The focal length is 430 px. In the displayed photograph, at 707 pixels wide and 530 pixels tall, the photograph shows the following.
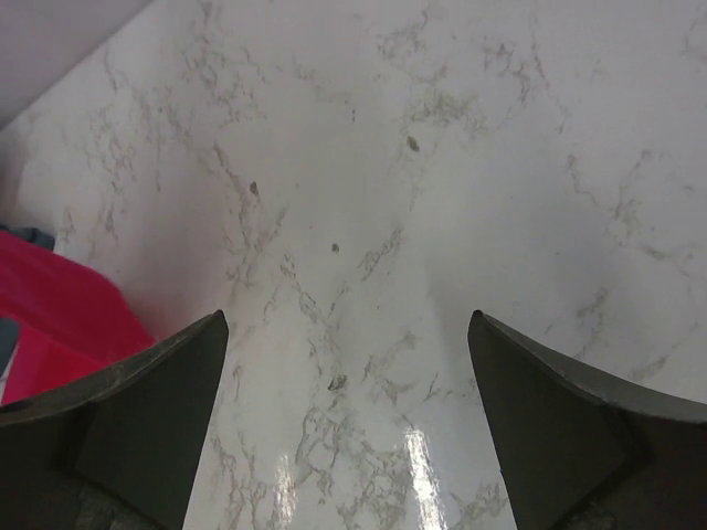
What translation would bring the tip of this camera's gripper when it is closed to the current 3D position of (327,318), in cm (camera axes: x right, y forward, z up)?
(-1.3, 11.6, -1.1)

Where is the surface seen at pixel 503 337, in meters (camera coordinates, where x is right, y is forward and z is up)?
(0.042, 0.121, -0.020)

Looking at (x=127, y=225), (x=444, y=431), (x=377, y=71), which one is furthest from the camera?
(x=127, y=225)

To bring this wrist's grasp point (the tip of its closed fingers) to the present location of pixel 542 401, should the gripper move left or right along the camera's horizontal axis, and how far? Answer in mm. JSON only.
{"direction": "right", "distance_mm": 44}

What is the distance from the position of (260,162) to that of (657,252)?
26.1cm

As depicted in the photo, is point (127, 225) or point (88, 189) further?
point (88, 189)

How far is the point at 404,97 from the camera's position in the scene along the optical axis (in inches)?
10.99

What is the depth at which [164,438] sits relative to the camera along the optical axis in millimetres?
102

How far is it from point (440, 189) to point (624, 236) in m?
0.096

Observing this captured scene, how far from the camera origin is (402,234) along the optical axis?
0.254 m

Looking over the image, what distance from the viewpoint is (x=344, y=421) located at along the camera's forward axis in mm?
242

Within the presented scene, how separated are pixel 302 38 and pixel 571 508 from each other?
0.360m

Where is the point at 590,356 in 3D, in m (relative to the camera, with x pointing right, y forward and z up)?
(0.106, 0.191, -0.040)

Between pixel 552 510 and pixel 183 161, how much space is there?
0.379 meters

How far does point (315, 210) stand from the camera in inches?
11.51

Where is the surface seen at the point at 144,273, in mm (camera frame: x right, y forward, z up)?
(-179, 370, -6)

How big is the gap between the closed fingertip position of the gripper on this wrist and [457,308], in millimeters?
96

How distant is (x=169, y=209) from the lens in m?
0.375

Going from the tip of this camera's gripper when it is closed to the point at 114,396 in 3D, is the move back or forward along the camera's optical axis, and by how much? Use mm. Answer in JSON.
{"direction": "back", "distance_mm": 68}

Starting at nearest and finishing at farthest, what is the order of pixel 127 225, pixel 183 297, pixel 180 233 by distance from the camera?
pixel 183 297, pixel 180 233, pixel 127 225

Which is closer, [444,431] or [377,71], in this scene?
[444,431]

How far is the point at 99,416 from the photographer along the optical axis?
76 millimetres

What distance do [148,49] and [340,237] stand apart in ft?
1.214

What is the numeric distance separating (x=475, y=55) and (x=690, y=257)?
16.3 centimetres

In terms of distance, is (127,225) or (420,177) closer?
(420,177)

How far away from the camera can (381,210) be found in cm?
26.6

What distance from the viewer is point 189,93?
40.8 centimetres
